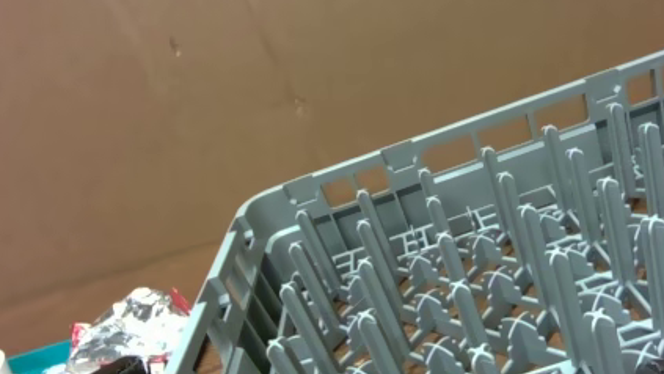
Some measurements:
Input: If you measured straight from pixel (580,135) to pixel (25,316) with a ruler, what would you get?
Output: approximately 73.9 cm
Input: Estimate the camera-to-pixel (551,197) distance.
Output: approximately 42.8 cm
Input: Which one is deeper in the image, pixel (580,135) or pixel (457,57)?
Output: pixel (457,57)
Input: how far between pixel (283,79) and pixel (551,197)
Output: approximately 32.5 cm
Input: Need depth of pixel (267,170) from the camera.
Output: approximately 64.6 cm
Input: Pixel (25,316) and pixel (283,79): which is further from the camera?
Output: pixel (25,316)
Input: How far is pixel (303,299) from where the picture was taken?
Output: approximately 34.8 cm
